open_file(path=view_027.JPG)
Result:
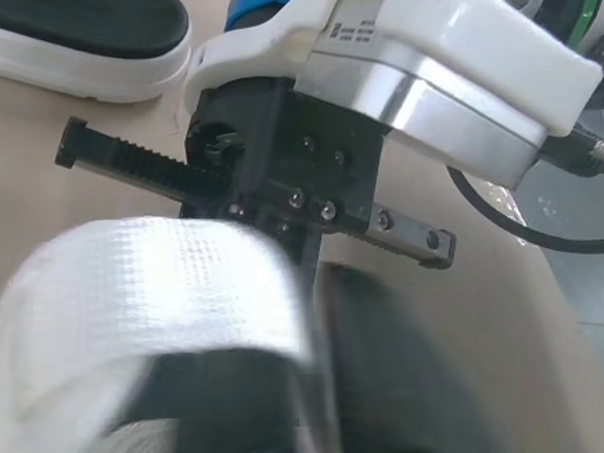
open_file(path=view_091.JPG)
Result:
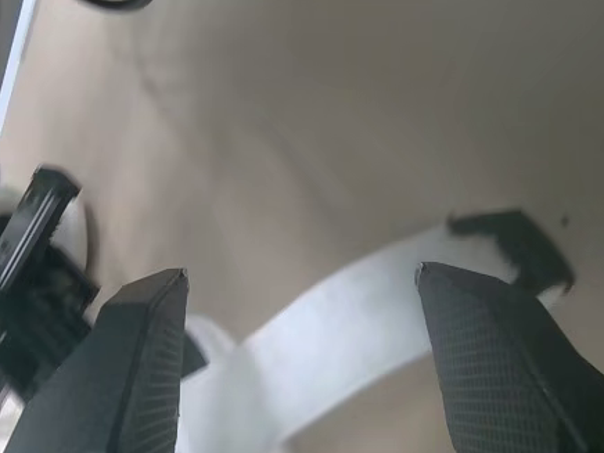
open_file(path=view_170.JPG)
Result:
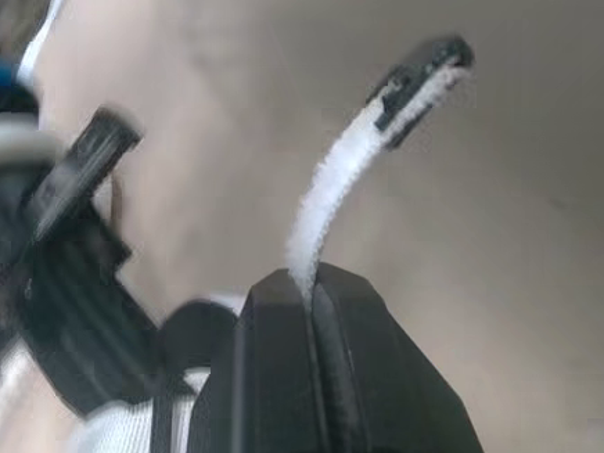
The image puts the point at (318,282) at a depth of 81 millimetres.
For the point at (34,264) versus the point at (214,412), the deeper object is the point at (34,264).
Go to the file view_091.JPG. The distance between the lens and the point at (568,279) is 111 millimetres.
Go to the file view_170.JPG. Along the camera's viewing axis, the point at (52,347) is 160 millimetres out.
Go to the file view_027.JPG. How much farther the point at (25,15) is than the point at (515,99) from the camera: 127 millimetres.
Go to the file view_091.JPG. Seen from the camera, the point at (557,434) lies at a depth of 62 millimetres.
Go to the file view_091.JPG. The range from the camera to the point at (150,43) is 301 millimetres.
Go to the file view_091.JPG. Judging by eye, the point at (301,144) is 189 millimetres from the camera.
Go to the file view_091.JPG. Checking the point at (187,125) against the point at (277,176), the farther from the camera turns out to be the point at (187,125).
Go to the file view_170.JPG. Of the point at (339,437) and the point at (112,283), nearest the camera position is the point at (339,437).
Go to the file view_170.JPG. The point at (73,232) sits 174 millimetres from the camera.
